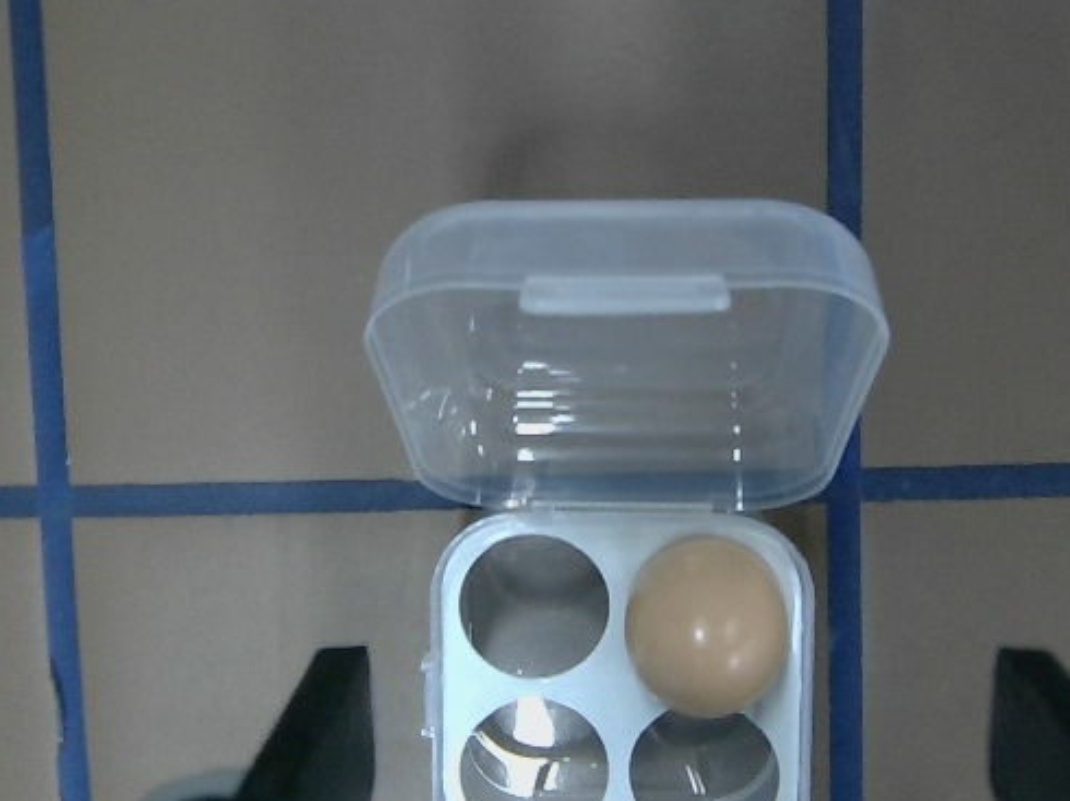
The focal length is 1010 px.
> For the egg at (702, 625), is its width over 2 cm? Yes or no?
Yes
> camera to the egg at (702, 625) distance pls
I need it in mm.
Approximately 245 mm
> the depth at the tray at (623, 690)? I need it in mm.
Approximately 274 mm
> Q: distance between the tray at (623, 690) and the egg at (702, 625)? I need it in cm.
Approximately 4.3 cm
